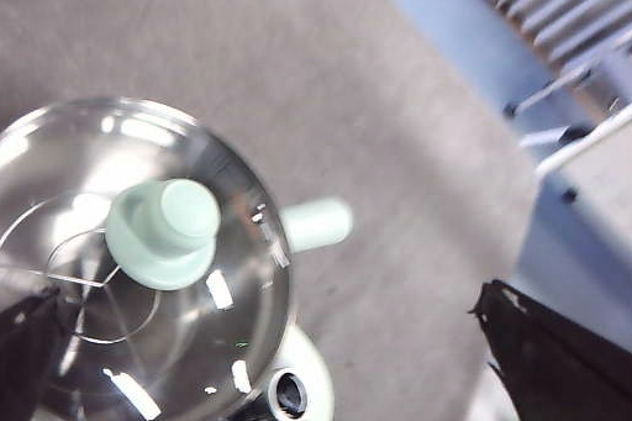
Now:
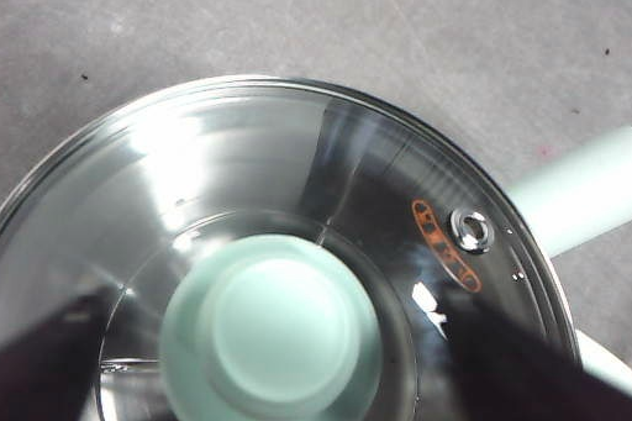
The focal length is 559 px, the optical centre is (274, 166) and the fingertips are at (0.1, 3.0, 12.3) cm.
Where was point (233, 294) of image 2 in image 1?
[171, 190]
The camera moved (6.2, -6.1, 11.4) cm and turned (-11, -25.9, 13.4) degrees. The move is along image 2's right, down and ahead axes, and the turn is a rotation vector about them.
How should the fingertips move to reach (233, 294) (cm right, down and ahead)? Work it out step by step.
Match in image 1: (171, 190)
Lens distortion: small
Without the rotation = (171, 190) rotated by (11, 25.9, -13.4) degrees = (423, 74)
Parallax in y = 74 − 294 = -220 px
Pixels from centre = 74 − 166 = -92 px
Depth = (focal length × move down − pixels from centre × move ahead) ÷ parallax = (559 × (-6.1) − (-92) × 11.4) ÷ (-220) = (-3409.9 − (-1048.8)) ÷ (-220) = -2361.1 ÷ (-220) = 10.7 cm
Right of the camera = (x − centre x) × depth ÷ focal length = (233 − 274) × 10.7 ÷ 559 = -0.8 cm
Down from the camera = (y − centre y) × depth ÷ focal length = (294 − 166) × 10.7 ÷ 559 = 2.5 cm
From the fingertips = (right, down, depth) − fingertips = (-0.8, 2.5, 10.7) − (0.1, 3.0, 12.3) = (-0.9, -0.5, -1.6) cm
If I closed now, would that point be between the fingertips? maybe
